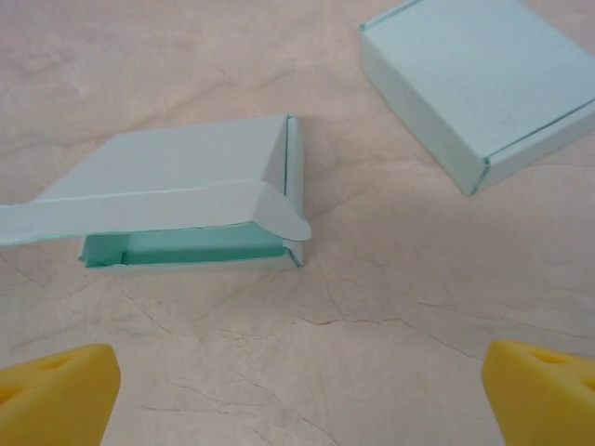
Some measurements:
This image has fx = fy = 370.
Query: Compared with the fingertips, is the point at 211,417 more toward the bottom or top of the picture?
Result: Bottom
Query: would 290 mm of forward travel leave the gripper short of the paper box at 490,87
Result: Nope
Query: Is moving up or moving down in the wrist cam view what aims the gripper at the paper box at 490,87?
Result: up
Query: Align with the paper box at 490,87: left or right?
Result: right
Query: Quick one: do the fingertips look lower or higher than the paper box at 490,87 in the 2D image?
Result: Lower
